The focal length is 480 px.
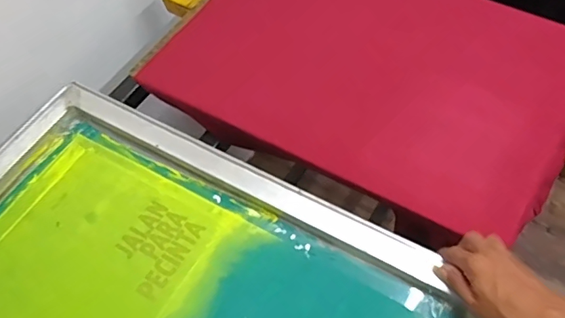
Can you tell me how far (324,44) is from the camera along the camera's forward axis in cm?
76.4

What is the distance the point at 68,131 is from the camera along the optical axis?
0.737 metres

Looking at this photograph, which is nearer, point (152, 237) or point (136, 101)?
point (152, 237)

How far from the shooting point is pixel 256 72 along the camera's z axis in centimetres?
76.2

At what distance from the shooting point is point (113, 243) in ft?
2.097

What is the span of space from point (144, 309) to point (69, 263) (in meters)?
0.120

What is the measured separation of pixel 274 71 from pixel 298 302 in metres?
0.360

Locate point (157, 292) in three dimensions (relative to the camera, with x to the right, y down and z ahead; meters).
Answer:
(-0.145, 0.158, 0.599)

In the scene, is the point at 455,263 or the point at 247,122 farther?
the point at 247,122

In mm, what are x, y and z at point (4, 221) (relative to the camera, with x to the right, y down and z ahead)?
(-355, 82, 684)

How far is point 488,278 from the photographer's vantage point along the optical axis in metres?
0.459

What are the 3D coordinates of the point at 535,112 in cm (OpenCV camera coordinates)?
(36.5, -6.7, 65.5)

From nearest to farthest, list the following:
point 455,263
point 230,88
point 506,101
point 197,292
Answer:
1. point 455,263
2. point 197,292
3. point 506,101
4. point 230,88

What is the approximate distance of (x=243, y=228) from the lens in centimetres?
61.9

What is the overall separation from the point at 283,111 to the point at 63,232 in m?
0.325

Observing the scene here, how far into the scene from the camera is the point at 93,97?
2.402 ft

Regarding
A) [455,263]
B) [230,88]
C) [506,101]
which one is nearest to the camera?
[455,263]

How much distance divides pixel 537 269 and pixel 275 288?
110.6 centimetres

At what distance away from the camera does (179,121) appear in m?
0.788

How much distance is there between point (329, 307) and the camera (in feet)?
1.820

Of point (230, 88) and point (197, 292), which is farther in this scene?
point (230, 88)

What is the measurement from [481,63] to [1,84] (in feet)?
2.309

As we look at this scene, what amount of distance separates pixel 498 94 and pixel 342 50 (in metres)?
0.243
